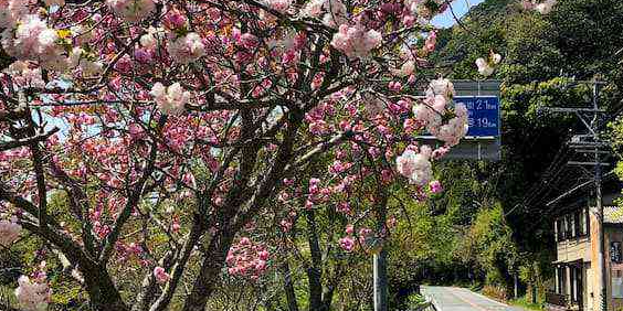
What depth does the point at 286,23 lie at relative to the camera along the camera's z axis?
437cm

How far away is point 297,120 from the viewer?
603 cm

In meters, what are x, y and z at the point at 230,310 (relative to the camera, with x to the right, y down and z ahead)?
(-1.50, 2.85, 14.68)

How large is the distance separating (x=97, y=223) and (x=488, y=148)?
10.3 metres

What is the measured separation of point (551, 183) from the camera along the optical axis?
5738cm

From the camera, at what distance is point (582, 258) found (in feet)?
160

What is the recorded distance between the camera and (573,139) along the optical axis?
3876 cm

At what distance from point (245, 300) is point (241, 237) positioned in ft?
10.5

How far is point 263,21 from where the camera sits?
6059mm

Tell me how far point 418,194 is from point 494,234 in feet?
195

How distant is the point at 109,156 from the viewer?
8989mm

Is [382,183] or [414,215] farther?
[414,215]

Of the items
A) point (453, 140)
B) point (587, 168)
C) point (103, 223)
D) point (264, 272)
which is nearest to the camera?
point (453, 140)

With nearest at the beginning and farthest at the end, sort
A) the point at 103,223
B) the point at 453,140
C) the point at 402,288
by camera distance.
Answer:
the point at 453,140
the point at 103,223
the point at 402,288

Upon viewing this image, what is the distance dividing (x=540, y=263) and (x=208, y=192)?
57557mm

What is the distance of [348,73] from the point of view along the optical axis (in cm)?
579

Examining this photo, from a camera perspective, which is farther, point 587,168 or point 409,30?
point 587,168

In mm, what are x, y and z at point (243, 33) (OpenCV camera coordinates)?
(-566, -1013, 6656)

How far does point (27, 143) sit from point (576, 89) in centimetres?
5196

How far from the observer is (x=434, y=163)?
1931cm

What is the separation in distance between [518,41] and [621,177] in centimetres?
2689

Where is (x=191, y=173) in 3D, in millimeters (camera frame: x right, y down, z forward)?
(-1182, 180, 7862)

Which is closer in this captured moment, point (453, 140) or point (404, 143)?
point (453, 140)
